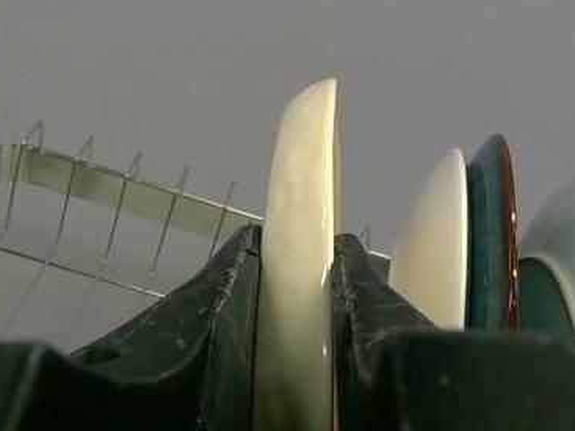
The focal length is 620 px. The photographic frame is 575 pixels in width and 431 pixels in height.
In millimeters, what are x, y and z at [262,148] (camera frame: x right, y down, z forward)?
(-19, -52, 476)

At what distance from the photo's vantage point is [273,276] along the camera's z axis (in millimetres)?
117

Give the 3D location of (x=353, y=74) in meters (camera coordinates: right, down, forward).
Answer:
(0.048, -0.102, 0.436)

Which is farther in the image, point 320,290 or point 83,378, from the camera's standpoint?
point 320,290

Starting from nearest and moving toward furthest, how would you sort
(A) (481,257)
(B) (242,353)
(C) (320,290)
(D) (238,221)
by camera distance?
(B) (242,353) < (C) (320,290) < (A) (481,257) < (D) (238,221)

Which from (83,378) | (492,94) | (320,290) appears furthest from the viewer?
(492,94)

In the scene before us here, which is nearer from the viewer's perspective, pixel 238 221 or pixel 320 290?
pixel 320 290

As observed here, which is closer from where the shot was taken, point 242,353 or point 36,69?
point 242,353

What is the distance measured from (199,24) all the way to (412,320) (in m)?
0.367

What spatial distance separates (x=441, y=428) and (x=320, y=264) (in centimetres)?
8.5

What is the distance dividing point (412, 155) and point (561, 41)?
0.444 feet

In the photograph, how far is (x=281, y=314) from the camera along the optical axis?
0.110 metres

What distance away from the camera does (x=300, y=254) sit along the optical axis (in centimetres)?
12.5

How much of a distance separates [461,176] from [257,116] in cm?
25.1

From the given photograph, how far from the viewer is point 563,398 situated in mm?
32

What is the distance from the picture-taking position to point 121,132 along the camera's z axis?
46.9 cm

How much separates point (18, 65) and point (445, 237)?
0.349 metres

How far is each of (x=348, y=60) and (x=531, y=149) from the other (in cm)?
16.2

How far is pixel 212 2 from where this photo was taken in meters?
0.408

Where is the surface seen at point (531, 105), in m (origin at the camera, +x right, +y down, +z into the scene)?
(0.183, -0.082, 0.445)

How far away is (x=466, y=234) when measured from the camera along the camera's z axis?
0.207m

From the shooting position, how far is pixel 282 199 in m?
0.142

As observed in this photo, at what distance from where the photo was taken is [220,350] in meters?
0.080
